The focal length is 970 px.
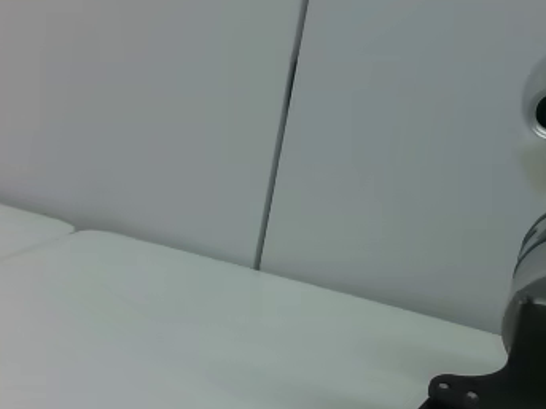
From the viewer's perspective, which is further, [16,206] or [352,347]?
[16,206]

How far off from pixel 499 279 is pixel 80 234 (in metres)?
0.40

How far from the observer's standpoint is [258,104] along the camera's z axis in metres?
0.90

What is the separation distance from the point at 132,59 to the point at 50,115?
4.21 inches

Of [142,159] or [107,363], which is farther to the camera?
[142,159]

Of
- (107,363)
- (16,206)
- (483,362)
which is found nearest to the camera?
(107,363)

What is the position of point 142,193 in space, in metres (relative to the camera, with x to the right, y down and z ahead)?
(-0.129, -0.011, 0.953)

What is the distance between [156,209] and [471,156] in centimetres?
30.6

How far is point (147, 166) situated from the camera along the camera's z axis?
37.29 inches

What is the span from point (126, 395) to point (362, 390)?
175 millimetres

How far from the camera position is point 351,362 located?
734mm

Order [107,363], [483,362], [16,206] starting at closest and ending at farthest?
[107,363] → [483,362] → [16,206]

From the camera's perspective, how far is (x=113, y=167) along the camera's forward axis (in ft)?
3.14

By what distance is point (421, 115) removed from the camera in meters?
0.87

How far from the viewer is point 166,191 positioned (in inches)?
37.25

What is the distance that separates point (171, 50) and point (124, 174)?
0.13m

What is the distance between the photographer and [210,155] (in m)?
0.93

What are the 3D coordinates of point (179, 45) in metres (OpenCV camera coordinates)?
(-0.088, -0.149, 0.915)

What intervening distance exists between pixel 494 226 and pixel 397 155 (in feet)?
0.35

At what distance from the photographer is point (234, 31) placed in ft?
2.94

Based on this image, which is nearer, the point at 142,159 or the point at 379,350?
the point at 379,350

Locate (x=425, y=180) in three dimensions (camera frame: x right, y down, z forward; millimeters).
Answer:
(137, -21, 876)

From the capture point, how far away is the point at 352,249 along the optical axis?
0.90 metres
